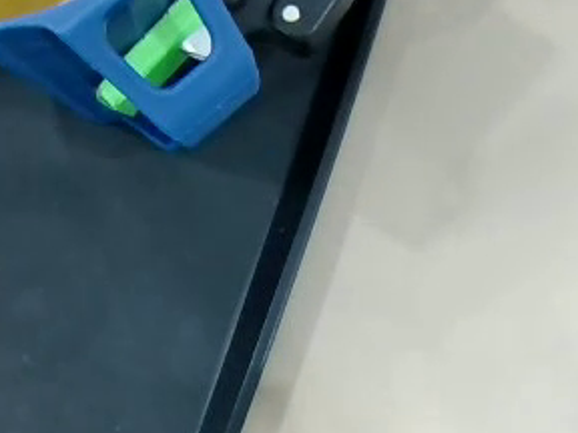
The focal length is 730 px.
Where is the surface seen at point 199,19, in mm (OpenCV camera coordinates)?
(-22, -51, 181)

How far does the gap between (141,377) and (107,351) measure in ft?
0.051

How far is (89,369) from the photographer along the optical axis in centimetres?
24.7

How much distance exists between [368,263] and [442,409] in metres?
0.058

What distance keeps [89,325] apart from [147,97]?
0.320ft

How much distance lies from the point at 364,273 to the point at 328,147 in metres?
0.046

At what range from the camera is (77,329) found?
249 millimetres

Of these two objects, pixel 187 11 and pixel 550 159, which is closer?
pixel 187 11

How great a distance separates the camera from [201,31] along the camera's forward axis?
0.607 feet

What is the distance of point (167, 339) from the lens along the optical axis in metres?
0.249

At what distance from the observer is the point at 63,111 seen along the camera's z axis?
26.1cm

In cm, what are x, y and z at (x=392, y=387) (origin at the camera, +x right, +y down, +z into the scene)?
(3.7, 5.9, 24.9)

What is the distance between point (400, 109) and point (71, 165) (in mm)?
122

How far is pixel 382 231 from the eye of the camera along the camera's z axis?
0.257m

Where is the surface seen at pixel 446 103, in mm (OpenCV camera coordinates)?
(59, -42, 264)

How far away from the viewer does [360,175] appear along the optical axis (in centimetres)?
26.0

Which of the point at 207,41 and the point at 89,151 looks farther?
the point at 89,151

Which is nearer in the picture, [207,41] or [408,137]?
[207,41]

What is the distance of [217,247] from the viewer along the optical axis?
0.253m

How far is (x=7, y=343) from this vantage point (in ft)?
0.815
